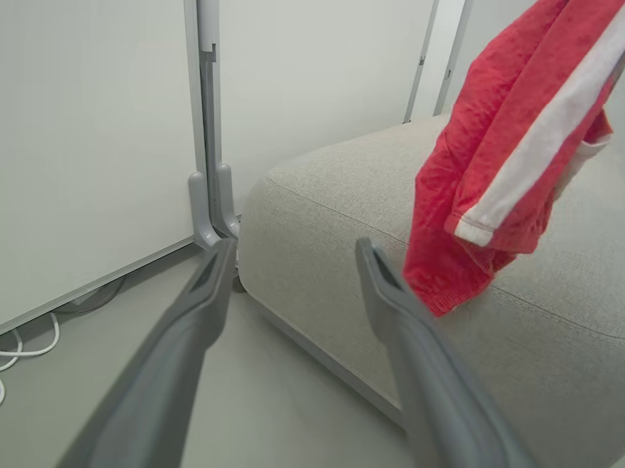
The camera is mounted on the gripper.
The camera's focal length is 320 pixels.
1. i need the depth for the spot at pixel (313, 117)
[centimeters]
96.5 cm.
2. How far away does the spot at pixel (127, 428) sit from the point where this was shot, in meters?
0.053 m.
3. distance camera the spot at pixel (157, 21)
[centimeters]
51.8 cm.
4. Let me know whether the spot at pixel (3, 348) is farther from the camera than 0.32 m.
Yep.
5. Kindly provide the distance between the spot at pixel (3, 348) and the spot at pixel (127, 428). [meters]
0.755 m.
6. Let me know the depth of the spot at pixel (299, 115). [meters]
0.907 m.
